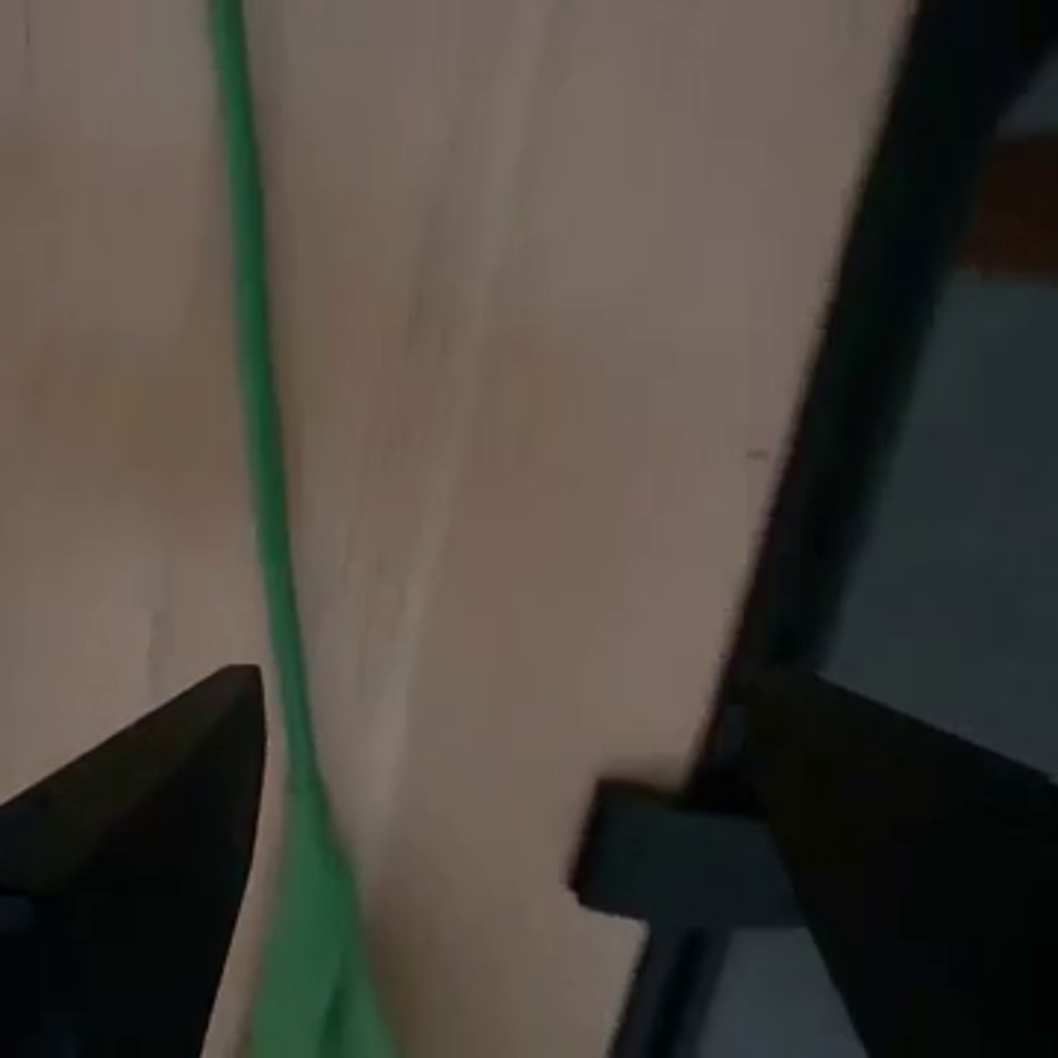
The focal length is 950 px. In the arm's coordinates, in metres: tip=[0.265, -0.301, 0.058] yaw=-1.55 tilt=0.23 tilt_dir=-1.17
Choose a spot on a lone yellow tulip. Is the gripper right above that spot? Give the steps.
Lone yellow tulip: pixel (274, 553)
Spot straight below the gripper: (417, 568)
Error right in the picture ≈ -0.024 m
Error up in the picture ≈ 0.003 m
Picture right, in the arm's axes = (cos(yaw), sin(yaw)) = (cos(-1.55), sin(-1.55)) = (0.021, -1.000)
Picture up, in the arm's axes = (-sin(yaw), cos(yaw)) = (1.000, 0.021)
Move = error right · picture right + error up · picture up = -0.024 · (0.021, -1.000) + 0.003 · (1.000, 0.021) = (0.002, 0.024) m
New position = tip + move = (0.265, -0.301) + (0.002, 0.024) = (0.267, -0.277) m
Distance to move = √(0.002² + 0.024²) = 0.024 m
Lined up (within 0.02 m)? 0.024 ≥ 0.02, so no
